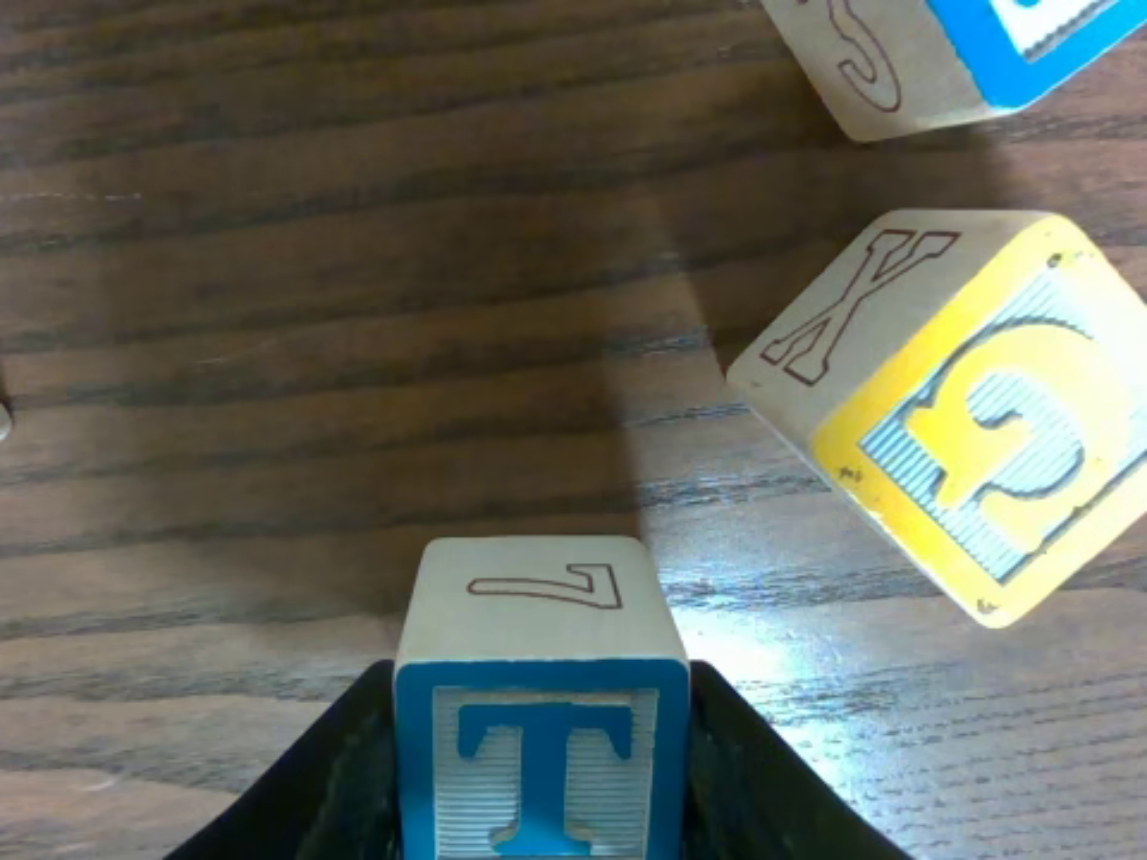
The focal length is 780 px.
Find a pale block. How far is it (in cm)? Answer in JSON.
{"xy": [543, 670], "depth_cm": 7.5}
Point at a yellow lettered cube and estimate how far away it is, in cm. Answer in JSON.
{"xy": [968, 373], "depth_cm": 7.0}
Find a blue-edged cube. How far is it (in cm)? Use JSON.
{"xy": [921, 63], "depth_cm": 6.8}
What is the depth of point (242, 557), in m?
0.106
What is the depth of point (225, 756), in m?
0.114
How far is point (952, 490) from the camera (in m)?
0.073
